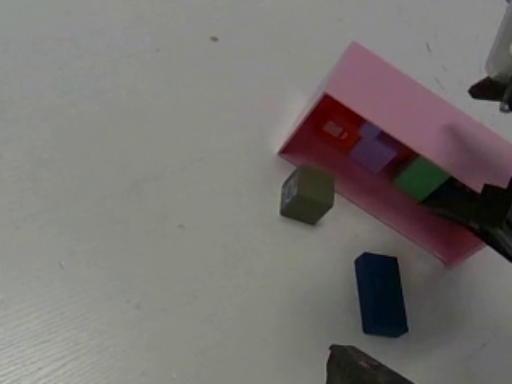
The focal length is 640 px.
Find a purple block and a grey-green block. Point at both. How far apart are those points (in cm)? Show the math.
Purple block: at (372, 149), depth ≈ 48.5 cm
Grey-green block: at (307, 196), depth ≈ 45.0 cm
Difference across the image ≈ 7.1 cm
Depth difference = 48.5 − 45.0 = 3.5 cm
Total distance = √(difference across the image² + depth difference²) = √(7.1² + 3.5²) = 7.9 cm
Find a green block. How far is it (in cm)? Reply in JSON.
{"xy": [420, 179], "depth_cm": 48.6}
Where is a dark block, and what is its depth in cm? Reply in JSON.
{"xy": [381, 296], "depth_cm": 45.2}
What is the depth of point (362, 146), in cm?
48.6
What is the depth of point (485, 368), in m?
0.47
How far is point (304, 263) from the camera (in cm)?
46.1
